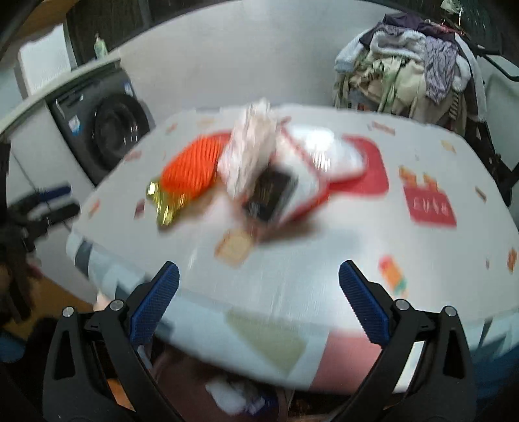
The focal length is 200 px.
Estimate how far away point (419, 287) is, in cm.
15.3
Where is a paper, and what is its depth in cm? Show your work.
Location: (250, 149)
Edges: (227, 192), (269, 108)
Span in pixels = sqrt((269 - 227)^2 + (192 - 108)^2) = 94 px
Real span ≈ 11.4 cm
Depth = focal length * real span / span in pixels = 200 * 11.4 / 94 = 24.3 cm
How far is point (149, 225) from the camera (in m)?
0.279
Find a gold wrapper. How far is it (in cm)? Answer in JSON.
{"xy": [165, 203], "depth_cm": 27.7}
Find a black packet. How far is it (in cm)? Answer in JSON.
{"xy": [271, 195], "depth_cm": 21.0}
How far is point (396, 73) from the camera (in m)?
0.480
